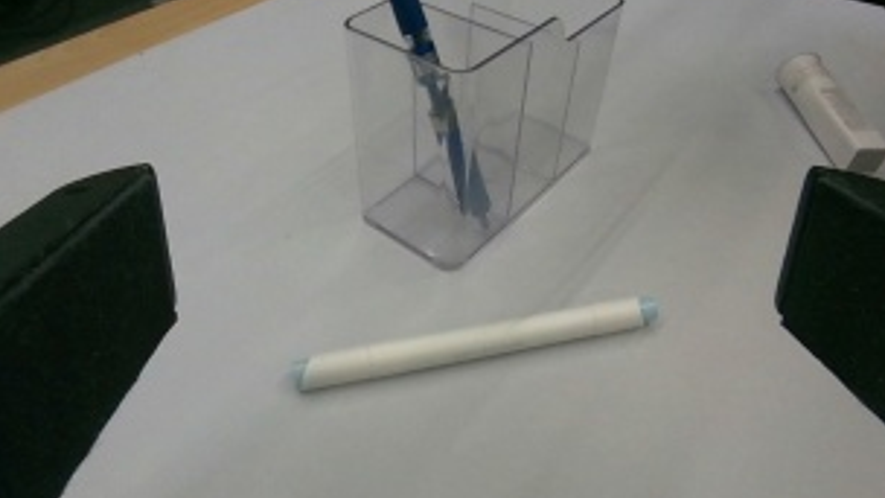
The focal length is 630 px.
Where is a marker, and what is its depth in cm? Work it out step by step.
Pixel: (394, 356)
Edge pixels: (296, 376), (657, 309)
Apparent size = √((657 − 296)² + (376 − 309)²) = 367 px
Real size ≈ 14.5 cm
Distance = focal length × real size ÷ apparent size = 630 × 14.5 ÷ 367 = 24.9 cm
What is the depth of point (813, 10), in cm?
47.9
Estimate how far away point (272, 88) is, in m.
0.398
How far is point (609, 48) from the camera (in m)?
0.302
